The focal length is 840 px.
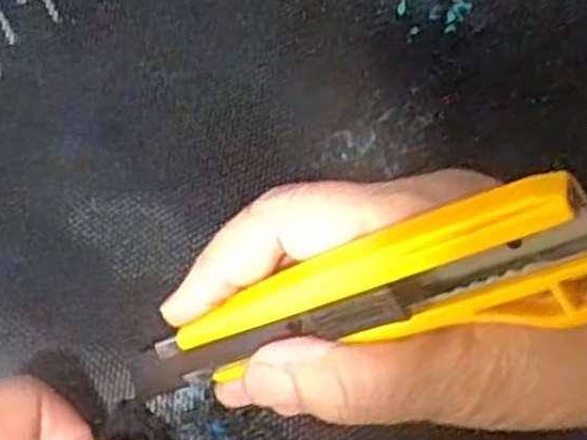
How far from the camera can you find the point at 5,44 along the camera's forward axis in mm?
330

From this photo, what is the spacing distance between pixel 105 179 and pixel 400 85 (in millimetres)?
120

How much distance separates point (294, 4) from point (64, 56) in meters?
0.094

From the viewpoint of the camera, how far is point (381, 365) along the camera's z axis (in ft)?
0.738

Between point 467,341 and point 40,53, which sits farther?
point 40,53

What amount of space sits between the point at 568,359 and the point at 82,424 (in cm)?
14.8

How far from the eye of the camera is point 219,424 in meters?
0.286

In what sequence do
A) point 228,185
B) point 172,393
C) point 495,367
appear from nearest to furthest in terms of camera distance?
point 495,367
point 172,393
point 228,185

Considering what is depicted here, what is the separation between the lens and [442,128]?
0.325 m

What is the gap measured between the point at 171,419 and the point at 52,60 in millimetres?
147

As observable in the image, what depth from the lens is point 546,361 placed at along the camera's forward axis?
219 mm

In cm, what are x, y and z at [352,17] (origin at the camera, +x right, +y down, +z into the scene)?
(2.4, -8.2, 33.7)

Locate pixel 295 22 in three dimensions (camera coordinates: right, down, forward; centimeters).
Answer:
(0.1, -7.9, 33.5)

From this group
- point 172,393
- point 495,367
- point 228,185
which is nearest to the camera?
point 495,367

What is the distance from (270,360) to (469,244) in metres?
0.069

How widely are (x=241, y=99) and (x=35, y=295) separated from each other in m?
0.106

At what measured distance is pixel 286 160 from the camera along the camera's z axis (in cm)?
31.8

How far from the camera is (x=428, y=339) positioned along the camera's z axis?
0.225 metres

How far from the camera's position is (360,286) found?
0.224 metres

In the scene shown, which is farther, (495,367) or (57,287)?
(57,287)

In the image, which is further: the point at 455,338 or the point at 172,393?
the point at 172,393

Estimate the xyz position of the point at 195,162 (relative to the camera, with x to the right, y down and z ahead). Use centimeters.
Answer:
(-3.7, -2.2, 32.0)

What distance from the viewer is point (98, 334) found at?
0.296 metres
